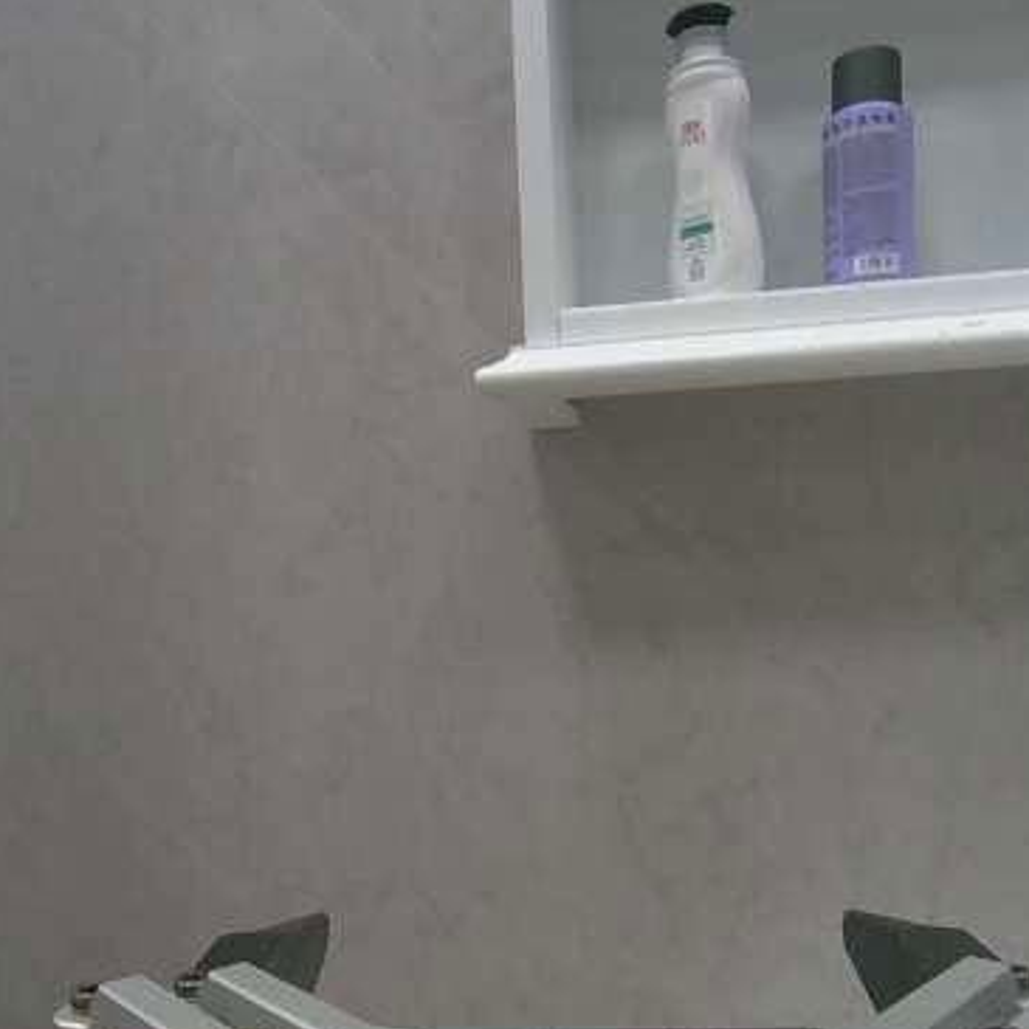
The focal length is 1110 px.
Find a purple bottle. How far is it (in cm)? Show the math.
Location: (869, 131)
Edges: (824, 164), (912, 164)
Span in the image = 912 - 824 = 88 px
Physical span: about 4.2 cm
Depth = focal length * physical span / span in the image = 1110 * 4.2 / 88 = 53.0 cm
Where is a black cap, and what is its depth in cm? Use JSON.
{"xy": [869, 74], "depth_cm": 54.1}
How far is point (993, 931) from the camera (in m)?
0.63
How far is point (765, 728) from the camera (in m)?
0.64
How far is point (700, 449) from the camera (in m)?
0.64
